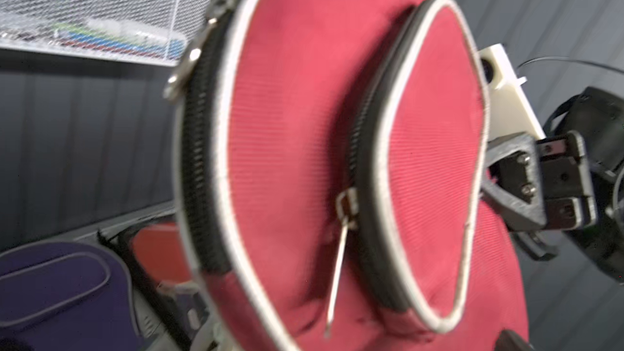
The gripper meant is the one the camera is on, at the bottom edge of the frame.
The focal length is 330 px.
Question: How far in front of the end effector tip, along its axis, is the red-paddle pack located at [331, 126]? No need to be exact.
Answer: 0.04 m

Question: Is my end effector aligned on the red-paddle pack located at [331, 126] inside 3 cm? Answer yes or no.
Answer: no

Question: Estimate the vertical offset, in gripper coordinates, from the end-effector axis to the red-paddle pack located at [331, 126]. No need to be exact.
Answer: 0.05 m up

